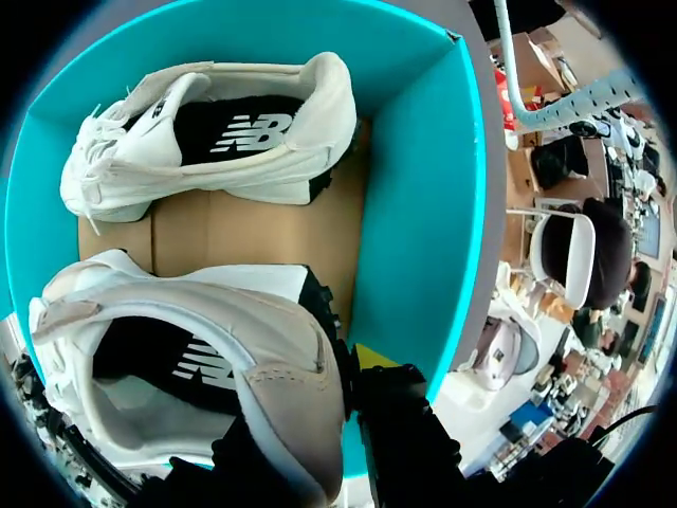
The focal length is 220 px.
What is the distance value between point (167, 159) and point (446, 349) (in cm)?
16.3

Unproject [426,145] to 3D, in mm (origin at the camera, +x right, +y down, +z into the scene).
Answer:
(52, -66, 111)

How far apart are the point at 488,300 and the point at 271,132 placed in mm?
360

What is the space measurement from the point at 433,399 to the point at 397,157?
162 millimetres

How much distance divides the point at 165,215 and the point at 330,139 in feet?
0.572

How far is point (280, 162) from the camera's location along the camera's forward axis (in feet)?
0.319

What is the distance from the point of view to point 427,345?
106 mm

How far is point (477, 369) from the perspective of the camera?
72.1 cm

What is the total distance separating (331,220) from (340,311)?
9.1 centimetres

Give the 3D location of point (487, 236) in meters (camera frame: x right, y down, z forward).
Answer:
(0.212, -0.032, 0.264)

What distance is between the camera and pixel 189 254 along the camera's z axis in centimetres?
17.7

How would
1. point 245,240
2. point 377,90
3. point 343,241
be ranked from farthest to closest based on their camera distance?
point 343,241 > point 245,240 > point 377,90

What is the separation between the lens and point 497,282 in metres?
0.732

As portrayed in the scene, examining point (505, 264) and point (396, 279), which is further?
point (505, 264)

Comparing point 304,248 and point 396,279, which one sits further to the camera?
point 304,248

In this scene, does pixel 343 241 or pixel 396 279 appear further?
pixel 343 241

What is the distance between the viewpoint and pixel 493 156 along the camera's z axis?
0.789 feet

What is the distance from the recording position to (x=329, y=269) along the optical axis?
213 mm

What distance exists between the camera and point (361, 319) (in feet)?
0.662

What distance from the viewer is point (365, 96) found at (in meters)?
0.150

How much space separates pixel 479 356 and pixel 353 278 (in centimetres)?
86.4

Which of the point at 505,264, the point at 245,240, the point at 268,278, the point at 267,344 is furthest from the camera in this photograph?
the point at 505,264

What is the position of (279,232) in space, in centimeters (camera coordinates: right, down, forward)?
(-5.1, -2.4, 19.4)
